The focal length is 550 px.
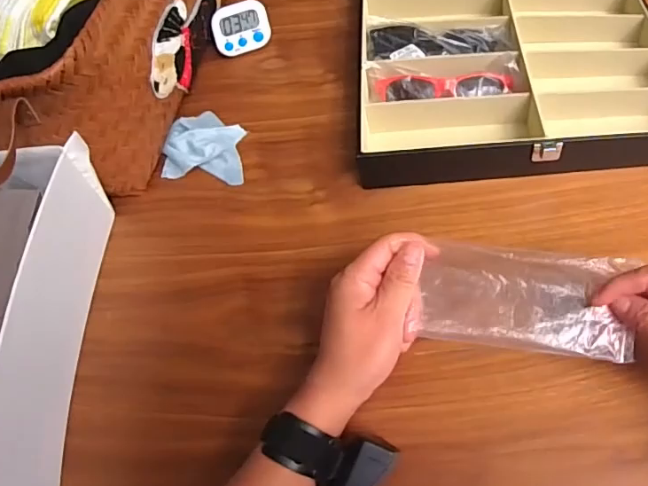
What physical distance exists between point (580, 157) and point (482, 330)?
21.0 cm

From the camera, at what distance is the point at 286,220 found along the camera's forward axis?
0.51m

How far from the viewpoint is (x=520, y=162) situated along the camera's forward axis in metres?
0.46

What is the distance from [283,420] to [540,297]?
199 millimetres

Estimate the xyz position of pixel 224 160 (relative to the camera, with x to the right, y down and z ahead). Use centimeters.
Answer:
(-10.3, -8.0, 54.7)

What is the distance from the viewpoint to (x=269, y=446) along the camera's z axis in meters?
0.36

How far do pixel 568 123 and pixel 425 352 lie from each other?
236mm

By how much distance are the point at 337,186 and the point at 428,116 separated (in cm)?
10.9

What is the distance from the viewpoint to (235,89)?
59.5 centimetres

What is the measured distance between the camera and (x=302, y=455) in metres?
0.36

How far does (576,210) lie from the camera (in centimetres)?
45.3

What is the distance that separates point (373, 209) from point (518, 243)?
0.438 feet

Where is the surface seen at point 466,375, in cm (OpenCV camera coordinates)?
(10.8, 10.6, 41.4)

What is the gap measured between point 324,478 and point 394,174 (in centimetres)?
26.9

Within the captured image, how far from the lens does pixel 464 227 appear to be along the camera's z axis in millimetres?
471

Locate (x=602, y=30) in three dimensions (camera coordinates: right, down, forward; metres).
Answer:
(0.297, -0.231, 0.506)

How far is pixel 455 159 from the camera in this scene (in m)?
0.47

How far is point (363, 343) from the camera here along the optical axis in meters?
0.36
